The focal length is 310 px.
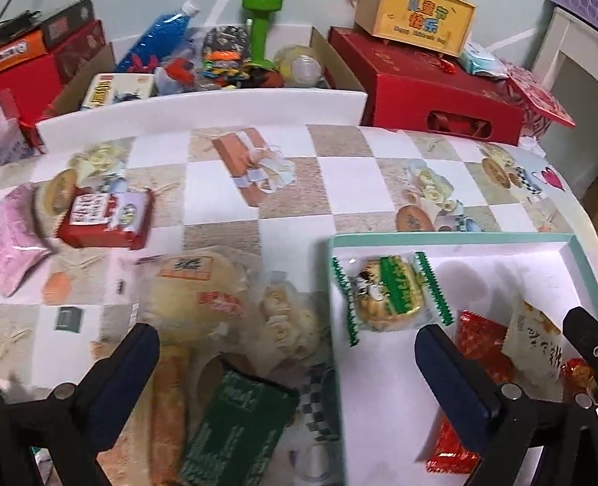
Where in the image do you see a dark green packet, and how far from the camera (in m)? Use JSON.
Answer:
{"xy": [237, 435], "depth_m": 0.131}

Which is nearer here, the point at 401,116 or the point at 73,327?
the point at 73,327

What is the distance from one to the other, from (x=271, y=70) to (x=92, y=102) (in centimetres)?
27.9

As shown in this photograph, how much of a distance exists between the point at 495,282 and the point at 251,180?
0.233 metres

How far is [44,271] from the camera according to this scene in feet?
0.612

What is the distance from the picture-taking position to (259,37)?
0.453 m

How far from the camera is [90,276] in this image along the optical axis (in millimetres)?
193

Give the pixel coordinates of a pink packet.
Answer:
[16,241]

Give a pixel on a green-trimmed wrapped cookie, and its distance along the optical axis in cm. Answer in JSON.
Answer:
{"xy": [388, 296], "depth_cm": 19.1}

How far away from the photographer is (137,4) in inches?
14.76

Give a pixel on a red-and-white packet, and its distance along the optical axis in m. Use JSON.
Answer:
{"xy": [108, 216], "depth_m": 0.196}

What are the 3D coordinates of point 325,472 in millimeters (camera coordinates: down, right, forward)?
(136, 17, 143)

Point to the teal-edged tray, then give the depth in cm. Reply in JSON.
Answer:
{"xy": [450, 239], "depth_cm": 22.3}

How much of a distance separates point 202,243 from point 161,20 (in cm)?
42.5

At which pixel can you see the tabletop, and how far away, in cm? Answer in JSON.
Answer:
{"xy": [212, 206], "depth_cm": 24.2}

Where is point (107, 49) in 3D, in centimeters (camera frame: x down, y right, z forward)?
(-36.9, -35.9, 40.9)

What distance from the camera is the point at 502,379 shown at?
0.167 meters

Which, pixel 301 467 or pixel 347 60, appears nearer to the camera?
pixel 301 467

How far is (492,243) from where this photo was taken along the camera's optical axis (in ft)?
0.758

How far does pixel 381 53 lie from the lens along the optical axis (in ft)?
1.345

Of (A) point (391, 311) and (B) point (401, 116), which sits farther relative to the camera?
(B) point (401, 116)

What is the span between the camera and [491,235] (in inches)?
8.82

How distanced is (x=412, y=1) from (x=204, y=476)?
2.098 ft
